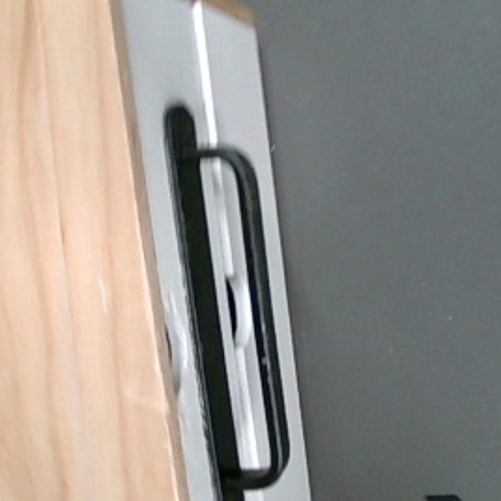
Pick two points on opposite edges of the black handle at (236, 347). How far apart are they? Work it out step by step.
Physical size ≈ 16.4 cm
Edge pixels: (210, 147), (256, 488)
Size in the image = √((256 - 210)² + (488 - 147)²) = 344 px
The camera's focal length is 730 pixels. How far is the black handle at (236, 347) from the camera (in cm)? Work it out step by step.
Distance = focal length · physical size / size in the image = 730 · 16.4 / 344 = 34.8 cm
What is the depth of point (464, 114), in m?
0.449
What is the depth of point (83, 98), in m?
0.284
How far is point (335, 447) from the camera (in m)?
0.511
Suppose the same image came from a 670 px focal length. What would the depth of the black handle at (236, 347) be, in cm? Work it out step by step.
Distance = focal length · physical size / size in the image = 670 · 16.4 / 344 = 31.9 cm
